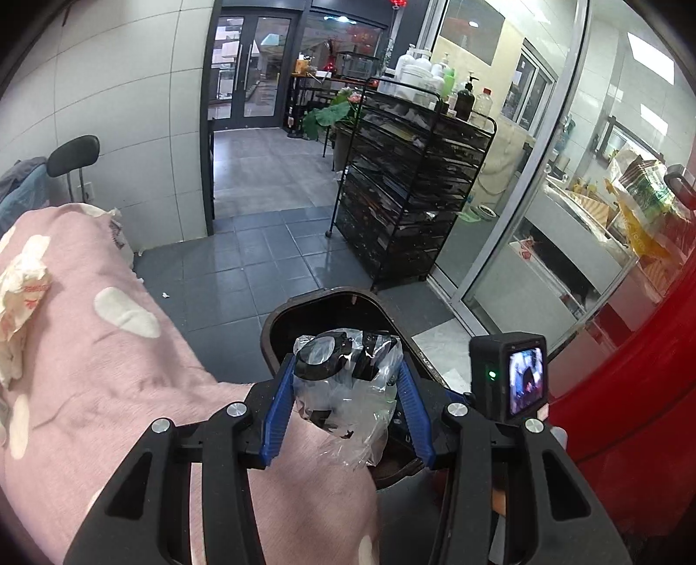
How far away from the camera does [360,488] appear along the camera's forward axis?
15.1 centimetres

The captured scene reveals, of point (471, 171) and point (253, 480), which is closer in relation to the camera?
point (253, 480)

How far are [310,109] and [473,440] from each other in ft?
14.216

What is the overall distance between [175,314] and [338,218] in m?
0.938

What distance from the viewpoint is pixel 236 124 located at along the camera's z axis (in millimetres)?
3278

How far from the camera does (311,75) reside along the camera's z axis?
2861 millimetres

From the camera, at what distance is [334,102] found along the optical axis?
5.766 ft

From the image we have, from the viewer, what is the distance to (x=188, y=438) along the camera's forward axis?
65 mm

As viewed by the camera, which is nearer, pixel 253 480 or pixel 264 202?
pixel 253 480

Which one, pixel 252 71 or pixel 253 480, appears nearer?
pixel 253 480

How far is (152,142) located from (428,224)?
1.247 meters

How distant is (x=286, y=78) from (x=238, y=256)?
3564 mm

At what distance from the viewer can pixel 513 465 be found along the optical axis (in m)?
0.058

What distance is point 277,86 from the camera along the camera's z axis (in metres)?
3.070

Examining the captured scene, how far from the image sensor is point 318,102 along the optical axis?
3273 millimetres

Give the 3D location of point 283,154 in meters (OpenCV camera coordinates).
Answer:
(-0.754, -1.563, 2.694)

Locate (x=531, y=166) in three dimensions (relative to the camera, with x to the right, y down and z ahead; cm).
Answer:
(65.7, -45.6, 72.2)
